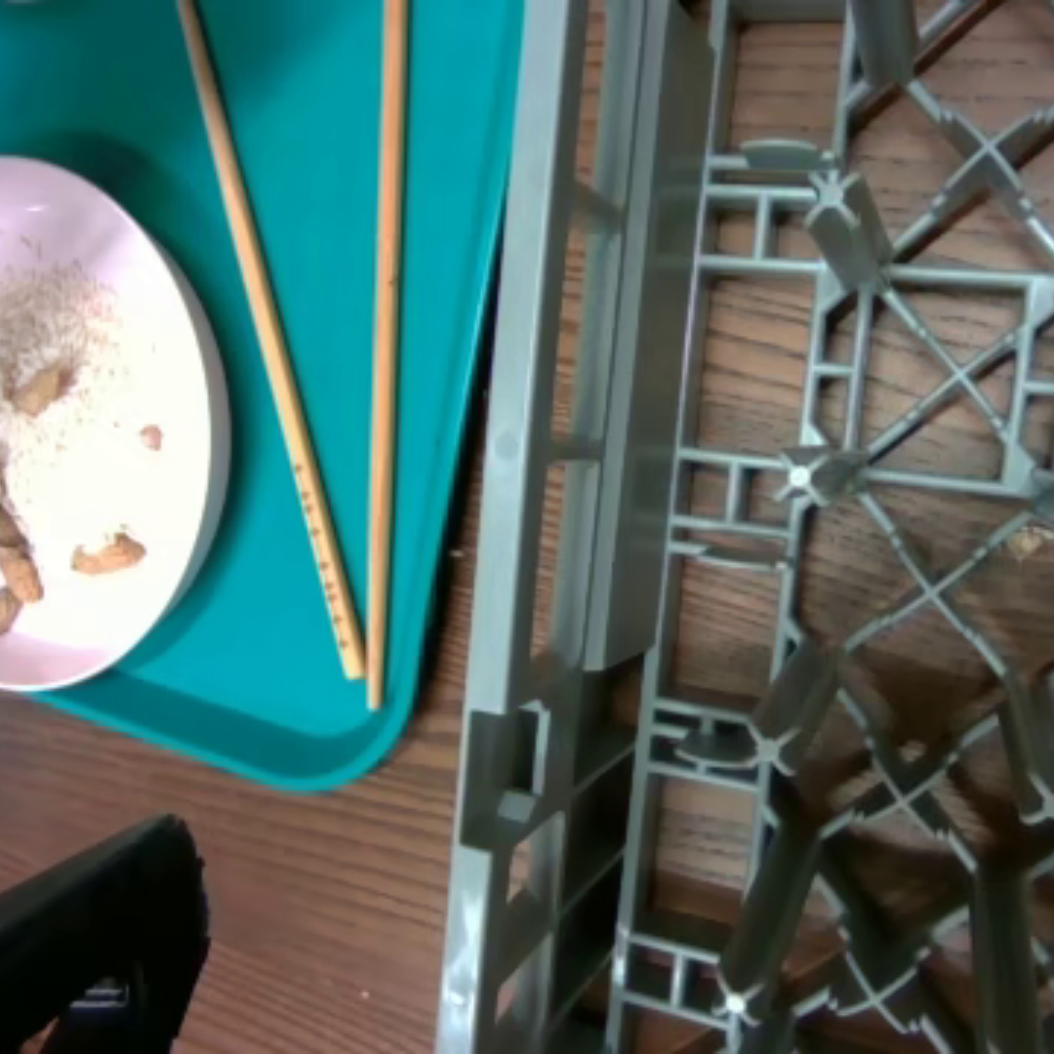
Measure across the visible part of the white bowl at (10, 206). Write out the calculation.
Actual size ≈ 18.7 cm
Edge pixels: (23, 159), (23, 689)
Size in the image = 689 - 159 = 530 px
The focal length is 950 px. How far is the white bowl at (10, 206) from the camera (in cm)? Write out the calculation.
Distance = focal length · actual size / size in the image = 950 · 18.7 / 530 = 33.5 cm
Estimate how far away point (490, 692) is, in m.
0.191
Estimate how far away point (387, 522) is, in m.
0.306
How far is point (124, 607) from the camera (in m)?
0.338
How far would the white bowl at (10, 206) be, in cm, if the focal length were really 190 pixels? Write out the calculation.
Distance = focal length · actual size / size in the image = 190 · 18.7 / 530 = 6.7 cm
